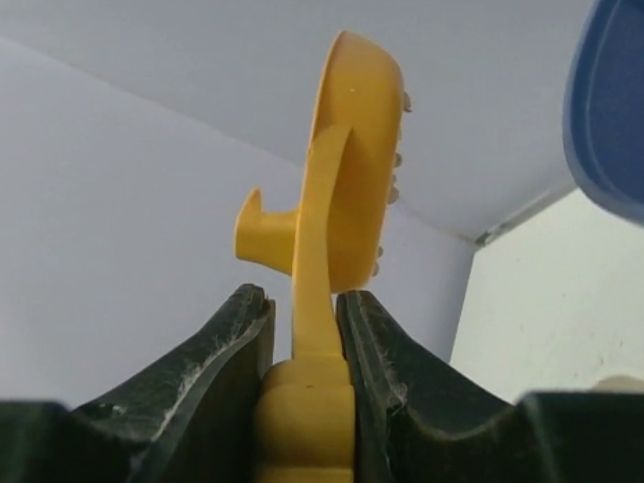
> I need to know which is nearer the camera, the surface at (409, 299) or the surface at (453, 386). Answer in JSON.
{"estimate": "surface at (453, 386)"}
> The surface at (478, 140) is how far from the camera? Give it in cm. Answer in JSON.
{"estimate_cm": 85.5}
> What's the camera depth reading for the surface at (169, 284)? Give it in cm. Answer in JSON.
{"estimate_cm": 92.1}
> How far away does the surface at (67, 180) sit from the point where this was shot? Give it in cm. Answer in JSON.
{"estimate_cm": 92.3}
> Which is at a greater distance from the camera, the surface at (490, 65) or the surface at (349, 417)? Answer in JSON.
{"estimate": "surface at (490, 65)"}
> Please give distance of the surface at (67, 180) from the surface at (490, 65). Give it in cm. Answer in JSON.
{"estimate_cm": 64.3}
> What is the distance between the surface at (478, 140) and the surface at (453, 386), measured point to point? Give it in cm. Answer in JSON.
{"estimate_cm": 81.2}
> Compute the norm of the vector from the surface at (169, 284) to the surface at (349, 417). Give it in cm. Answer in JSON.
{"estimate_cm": 86.1}
